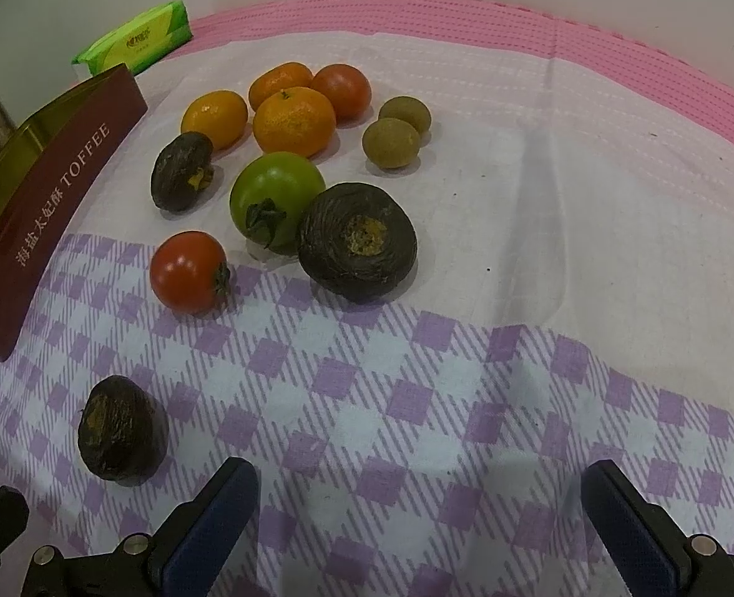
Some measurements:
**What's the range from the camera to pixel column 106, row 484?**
Estimated at 4.4 inches.

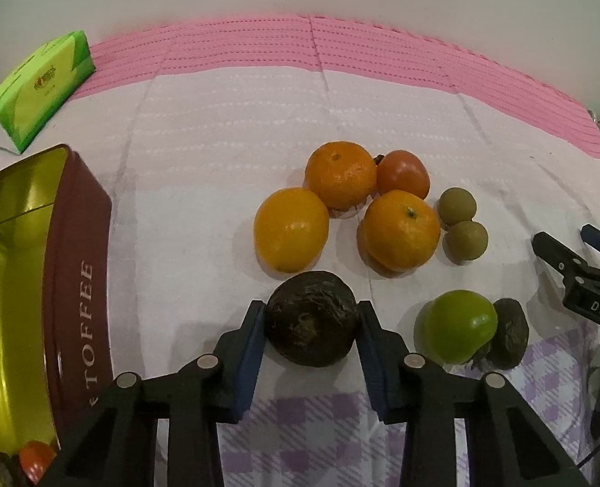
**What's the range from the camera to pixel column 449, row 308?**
Estimated at 4.1 inches.

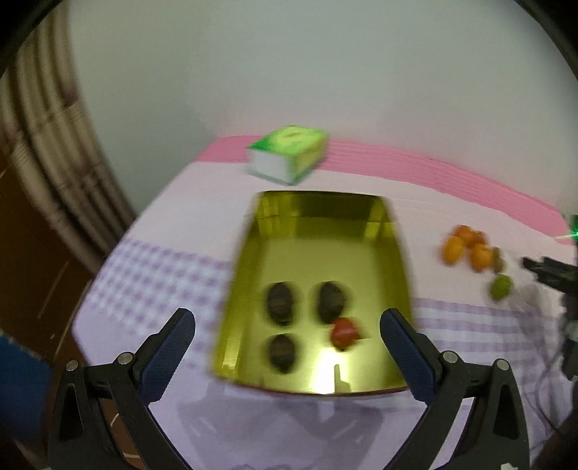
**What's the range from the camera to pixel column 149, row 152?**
Estimated at 25.7 inches.

